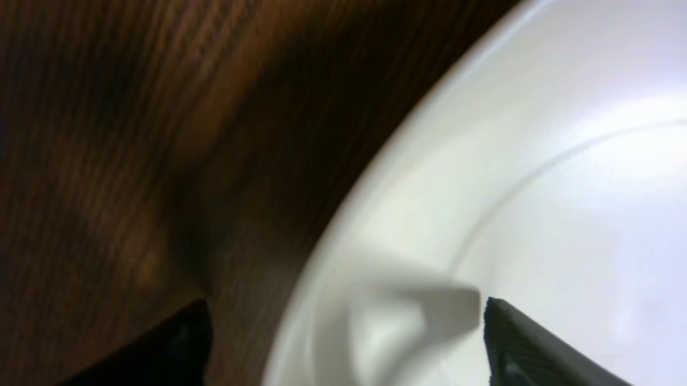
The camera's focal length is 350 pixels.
[request] Tell me the distance from the camera to the spot at [384, 264]. Round it. Write numbers in words.
[reply] ten centimetres
[request] need distance the spot at [384, 264] to the spot at [286, 256]
Round it. Write numbers in words.
[reply] three centimetres
[request] What is the Euclidean distance between the spot at [298, 358] and the spot at [298, 234]? Round it. Write numbers in words.
[reply] four centimetres
[request] Distance from the spot at [334, 173] to the spot at [615, 293]? Round it. Write numbers in words.
[reply] nine centimetres
